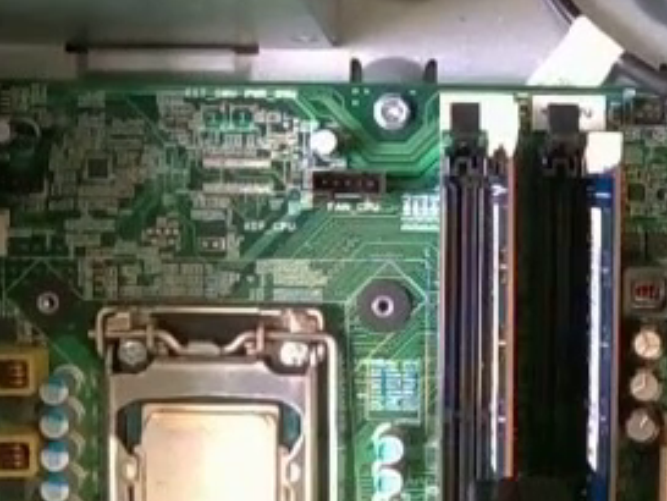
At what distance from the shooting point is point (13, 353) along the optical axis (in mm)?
219

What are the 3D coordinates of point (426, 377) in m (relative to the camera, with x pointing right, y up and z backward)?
(0.021, -0.029, -0.218)

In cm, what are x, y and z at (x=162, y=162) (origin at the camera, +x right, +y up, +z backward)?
(-3.7, 2.0, -22.0)

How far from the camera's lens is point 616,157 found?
0.189 metres

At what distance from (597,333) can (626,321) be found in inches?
0.72

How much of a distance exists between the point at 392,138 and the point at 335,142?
1.4cm

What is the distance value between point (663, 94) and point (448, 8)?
53 mm

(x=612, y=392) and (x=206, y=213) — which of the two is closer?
(x=612, y=392)

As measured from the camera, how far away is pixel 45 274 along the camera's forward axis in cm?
22.3

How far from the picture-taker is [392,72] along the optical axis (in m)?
0.223

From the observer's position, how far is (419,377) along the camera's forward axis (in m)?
0.219

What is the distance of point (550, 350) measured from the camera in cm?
20.0

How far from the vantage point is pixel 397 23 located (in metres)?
0.222

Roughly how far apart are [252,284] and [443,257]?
4.3 cm

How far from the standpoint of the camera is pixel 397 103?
0.698 feet

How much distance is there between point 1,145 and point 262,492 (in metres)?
0.096

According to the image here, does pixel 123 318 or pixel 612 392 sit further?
pixel 123 318

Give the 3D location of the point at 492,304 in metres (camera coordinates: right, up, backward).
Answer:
(0.034, -0.012, -0.206)

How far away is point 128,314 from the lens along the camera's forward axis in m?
0.219

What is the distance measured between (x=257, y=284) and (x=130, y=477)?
0.167 ft
